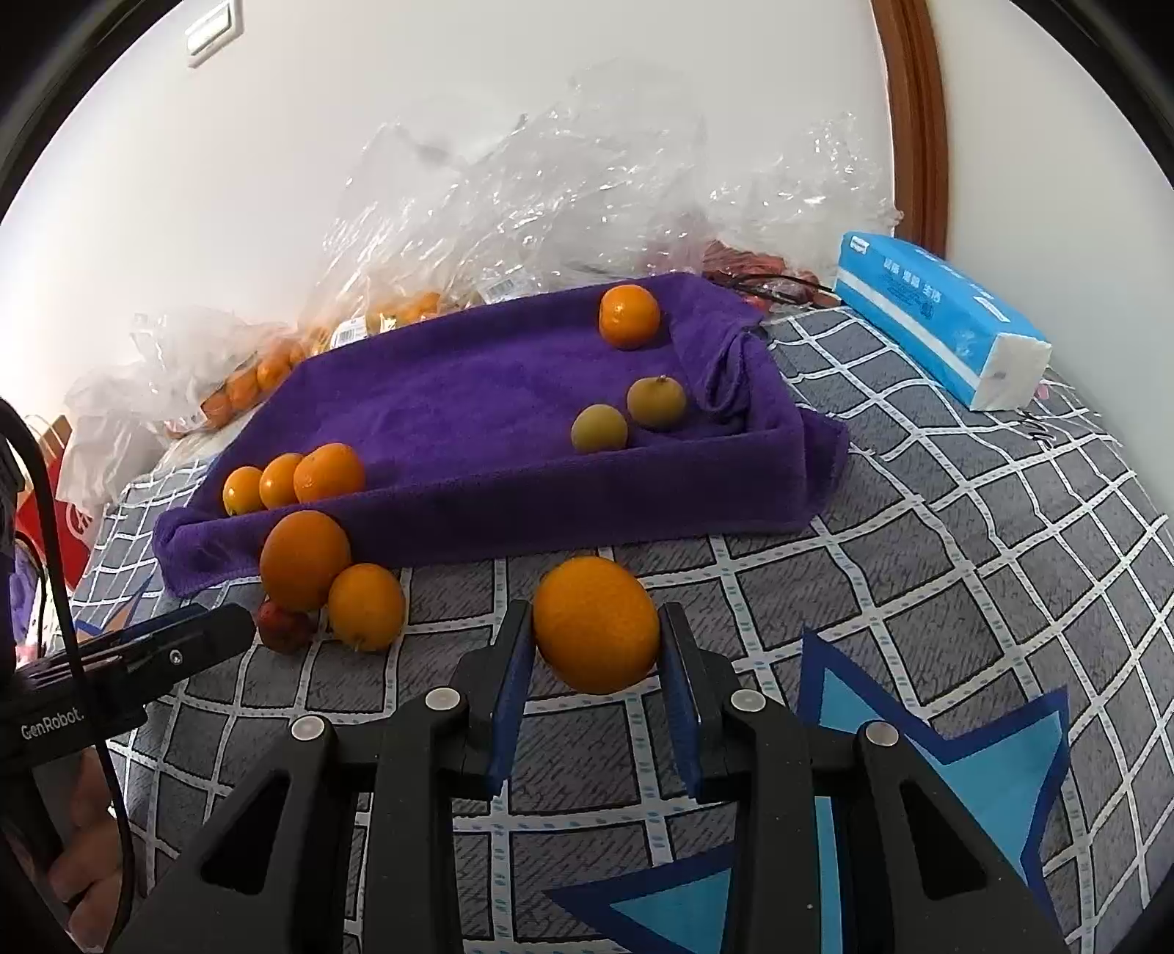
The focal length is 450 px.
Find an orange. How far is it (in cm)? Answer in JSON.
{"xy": [596, 627], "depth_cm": 10.1}
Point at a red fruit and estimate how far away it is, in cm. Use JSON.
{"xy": [287, 630], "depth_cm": 14.9}
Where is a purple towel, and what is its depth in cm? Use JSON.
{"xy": [458, 412], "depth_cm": 26.0}
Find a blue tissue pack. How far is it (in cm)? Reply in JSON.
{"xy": [943, 306], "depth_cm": 18.5}
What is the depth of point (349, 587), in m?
0.144
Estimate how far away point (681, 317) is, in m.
0.274
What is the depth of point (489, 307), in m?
0.308
